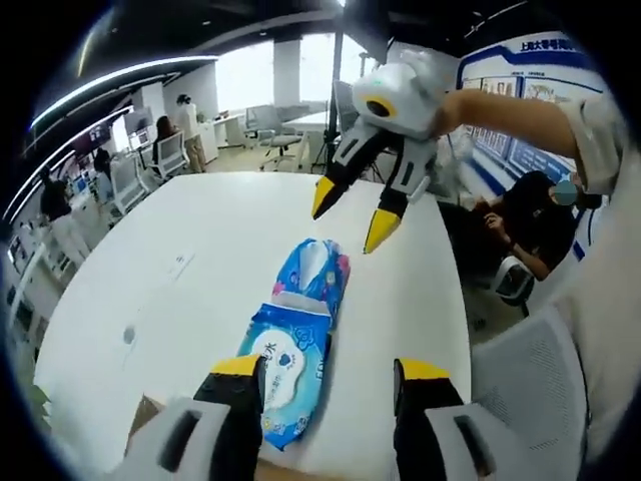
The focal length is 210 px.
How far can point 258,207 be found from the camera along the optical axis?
1.757 ft

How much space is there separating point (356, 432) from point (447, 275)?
1.088ft

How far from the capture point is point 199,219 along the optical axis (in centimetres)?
50.1

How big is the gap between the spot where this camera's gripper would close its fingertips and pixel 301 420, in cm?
13.4

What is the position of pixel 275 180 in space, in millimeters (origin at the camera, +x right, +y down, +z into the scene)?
(-184, -273, 659)

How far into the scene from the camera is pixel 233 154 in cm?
333.5

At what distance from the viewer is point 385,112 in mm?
142

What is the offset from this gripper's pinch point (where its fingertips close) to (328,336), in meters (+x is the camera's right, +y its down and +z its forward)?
(-0.001, 0.050, 0.149)

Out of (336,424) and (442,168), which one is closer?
(336,424)

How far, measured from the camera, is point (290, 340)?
0.244 meters

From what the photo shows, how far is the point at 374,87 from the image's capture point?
0.406 feet

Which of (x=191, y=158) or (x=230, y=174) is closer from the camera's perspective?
(x=230, y=174)

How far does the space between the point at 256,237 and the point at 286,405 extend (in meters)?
0.349

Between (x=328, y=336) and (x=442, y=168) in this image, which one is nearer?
(x=328, y=336)

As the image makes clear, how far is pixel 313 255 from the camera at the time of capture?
32.1 cm

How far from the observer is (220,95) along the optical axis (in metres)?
3.036

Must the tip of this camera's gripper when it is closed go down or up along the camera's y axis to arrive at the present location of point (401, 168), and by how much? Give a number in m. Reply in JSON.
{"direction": "up", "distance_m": 0.138}

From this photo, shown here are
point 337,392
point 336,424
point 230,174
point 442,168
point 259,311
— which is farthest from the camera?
point 442,168

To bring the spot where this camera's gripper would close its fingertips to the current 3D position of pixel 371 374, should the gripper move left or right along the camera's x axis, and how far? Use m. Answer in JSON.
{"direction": "right", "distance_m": 0.057}

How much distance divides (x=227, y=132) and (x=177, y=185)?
388.9cm

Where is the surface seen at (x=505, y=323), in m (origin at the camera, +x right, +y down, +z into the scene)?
(1.261, 0.441, 1.087)

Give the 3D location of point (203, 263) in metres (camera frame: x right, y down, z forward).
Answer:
(-0.267, 0.002, 0.388)

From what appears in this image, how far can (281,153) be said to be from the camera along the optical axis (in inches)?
103.19

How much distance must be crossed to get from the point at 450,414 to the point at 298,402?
188 mm

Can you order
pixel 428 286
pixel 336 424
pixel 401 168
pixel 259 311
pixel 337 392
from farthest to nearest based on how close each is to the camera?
1. pixel 428 286
2. pixel 259 311
3. pixel 337 392
4. pixel 336 424
5. pixel 401 168

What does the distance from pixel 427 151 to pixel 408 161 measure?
0.022 metres

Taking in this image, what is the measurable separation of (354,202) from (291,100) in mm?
4133
